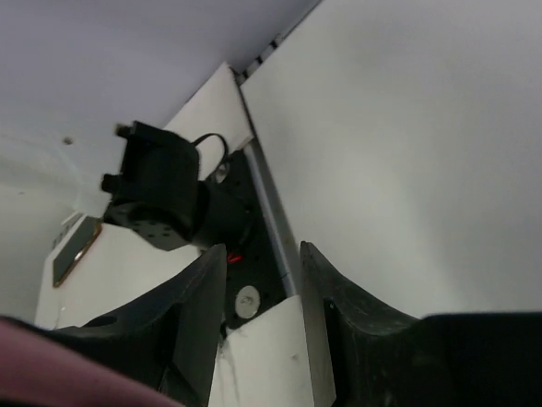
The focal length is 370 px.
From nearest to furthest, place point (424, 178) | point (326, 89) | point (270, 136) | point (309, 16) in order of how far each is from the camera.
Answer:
point (424, 178) → point (326, 89) → point (270, 136) → point (309, 16)

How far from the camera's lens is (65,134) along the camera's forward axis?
0.256 metres

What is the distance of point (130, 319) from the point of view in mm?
75

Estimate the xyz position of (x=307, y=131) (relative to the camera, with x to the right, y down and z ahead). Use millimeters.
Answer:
(37, -73, 370)

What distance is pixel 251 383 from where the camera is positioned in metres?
0.304

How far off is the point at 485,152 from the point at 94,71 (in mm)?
505

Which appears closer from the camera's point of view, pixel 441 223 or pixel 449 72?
pixel 441 223

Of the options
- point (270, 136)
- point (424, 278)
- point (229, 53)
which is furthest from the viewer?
point (229, 53)

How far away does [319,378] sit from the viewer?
89 millimetres

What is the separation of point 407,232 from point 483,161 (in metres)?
0.068

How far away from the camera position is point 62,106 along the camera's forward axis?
544mm

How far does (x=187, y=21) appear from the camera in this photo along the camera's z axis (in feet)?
1.604

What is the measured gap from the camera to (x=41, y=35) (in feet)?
1.530

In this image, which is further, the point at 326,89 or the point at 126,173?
the point at 326,89

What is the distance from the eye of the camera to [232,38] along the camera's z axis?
1.695 ft

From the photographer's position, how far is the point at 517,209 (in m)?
0.215

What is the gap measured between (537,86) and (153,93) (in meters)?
0.492

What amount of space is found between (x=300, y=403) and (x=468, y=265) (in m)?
0.156

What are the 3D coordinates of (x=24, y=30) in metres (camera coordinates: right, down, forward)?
(-0.310, -0.216, 0.457)

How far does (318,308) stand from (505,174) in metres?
0.198

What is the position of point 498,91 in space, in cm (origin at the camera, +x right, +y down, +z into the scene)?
(15.7, -7.7, 24.8)

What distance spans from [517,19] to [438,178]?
12.8cm

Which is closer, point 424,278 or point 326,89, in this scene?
point 424,278
